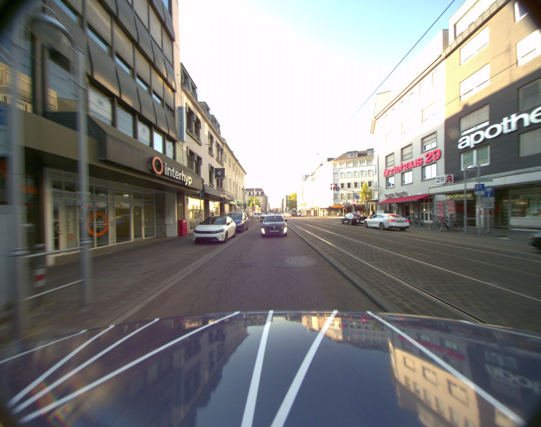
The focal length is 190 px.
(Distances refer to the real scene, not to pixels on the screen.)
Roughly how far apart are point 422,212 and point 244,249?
22125 mm

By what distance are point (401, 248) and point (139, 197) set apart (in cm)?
1555

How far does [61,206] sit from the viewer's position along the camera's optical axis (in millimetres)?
7324

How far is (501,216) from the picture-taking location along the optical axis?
15.4 meters

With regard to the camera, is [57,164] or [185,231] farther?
[185,231]

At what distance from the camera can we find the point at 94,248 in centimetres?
875

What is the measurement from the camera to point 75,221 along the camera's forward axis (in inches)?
122

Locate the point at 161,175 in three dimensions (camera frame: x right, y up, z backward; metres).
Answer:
(-4.84, 1.76, -8.31)

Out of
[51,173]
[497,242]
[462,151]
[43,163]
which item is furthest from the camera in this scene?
[462,151]

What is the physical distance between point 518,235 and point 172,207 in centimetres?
2198

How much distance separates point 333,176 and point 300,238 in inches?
1951

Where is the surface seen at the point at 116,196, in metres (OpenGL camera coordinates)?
(-9.68, 1.18, -11.90)

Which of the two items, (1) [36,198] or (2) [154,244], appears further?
(2) [154,244]

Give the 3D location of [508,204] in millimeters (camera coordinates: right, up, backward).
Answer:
(16561, 787, -13264)

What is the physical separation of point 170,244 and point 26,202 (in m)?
5.85

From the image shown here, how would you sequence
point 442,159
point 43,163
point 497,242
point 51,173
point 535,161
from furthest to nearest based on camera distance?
point 442,159 → point 535,161 → point 497,242 → point 51,173 → point 43,163

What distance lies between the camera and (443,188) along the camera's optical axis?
1649 centimetres

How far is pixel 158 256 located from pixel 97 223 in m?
4.65

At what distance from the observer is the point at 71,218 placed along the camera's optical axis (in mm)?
3024

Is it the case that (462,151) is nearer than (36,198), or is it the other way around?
(36,198)

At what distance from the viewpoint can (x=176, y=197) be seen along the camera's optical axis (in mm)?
13269

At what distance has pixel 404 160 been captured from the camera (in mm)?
23796

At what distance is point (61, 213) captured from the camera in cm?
731
